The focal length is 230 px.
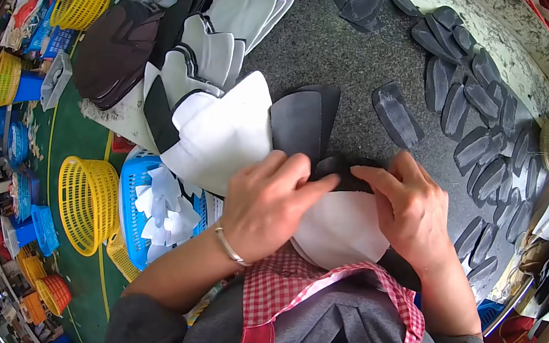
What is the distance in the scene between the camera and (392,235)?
0.718 ft

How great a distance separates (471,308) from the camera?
0.181 m

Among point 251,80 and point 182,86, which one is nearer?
point 251,80

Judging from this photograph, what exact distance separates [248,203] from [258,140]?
3.48 inches

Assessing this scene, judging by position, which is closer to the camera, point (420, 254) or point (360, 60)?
point (420, 254)

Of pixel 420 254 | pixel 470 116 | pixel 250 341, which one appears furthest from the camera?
pixel 470 116

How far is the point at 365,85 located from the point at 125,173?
0.925 m

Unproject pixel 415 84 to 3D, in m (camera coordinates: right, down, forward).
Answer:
(0.185, -0.120, 0.250)

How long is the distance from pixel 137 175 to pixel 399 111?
1001 mm

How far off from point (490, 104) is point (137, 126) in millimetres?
573

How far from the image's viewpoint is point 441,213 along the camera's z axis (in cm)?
20.0

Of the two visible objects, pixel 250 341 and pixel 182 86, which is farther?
pixel 182 86

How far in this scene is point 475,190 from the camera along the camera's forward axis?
0.812ft

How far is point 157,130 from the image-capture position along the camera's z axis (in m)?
0.304

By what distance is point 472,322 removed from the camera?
0.569ft

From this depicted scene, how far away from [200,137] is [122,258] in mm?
1351

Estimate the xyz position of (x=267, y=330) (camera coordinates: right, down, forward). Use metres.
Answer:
(-0.008, 0.137, 0.165)

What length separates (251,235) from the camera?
22.2cm

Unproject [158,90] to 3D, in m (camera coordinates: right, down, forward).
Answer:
(-0.175, -0.122, 0.297)

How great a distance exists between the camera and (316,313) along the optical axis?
7.20 inches

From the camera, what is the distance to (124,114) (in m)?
0.340

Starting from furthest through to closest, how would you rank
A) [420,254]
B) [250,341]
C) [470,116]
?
[470,116] > [420,254] > [250,341]

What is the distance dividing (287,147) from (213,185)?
0.372 ft
